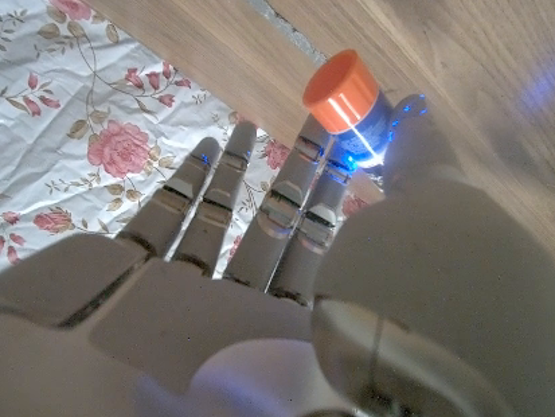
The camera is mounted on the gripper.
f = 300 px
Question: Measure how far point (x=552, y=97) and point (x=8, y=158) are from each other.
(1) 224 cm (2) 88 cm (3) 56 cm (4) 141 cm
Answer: (3) 56 cm

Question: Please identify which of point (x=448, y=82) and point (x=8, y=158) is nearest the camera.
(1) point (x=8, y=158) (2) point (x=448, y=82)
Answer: (2) point (x=448, y=82)

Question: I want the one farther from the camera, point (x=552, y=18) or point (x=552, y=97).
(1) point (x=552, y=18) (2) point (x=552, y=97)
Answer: (2) point (x=552, y=97)

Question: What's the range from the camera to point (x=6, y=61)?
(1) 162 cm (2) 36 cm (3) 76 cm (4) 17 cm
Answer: (2) 36 cm

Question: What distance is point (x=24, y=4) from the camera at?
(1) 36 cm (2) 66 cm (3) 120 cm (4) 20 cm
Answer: (1) 36 cm

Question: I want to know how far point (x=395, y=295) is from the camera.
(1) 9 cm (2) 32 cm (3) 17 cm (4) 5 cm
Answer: (4) 5 cm

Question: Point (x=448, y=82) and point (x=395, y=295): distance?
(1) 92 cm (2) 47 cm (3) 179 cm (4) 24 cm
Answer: (4) 24 cm

